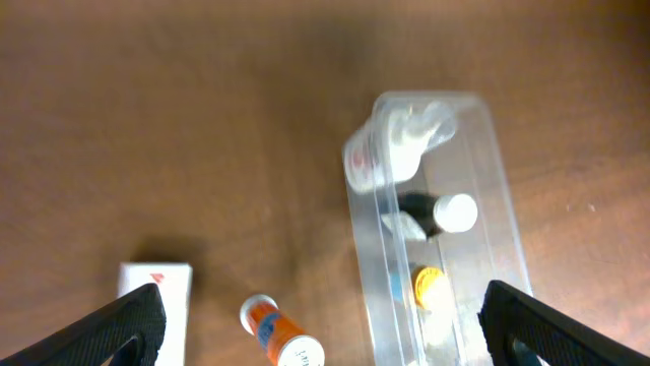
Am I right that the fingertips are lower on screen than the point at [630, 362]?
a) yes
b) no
b
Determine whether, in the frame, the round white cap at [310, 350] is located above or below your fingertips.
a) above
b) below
b
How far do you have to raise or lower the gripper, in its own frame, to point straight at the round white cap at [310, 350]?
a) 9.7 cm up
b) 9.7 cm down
b
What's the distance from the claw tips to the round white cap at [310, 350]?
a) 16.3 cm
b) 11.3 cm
b
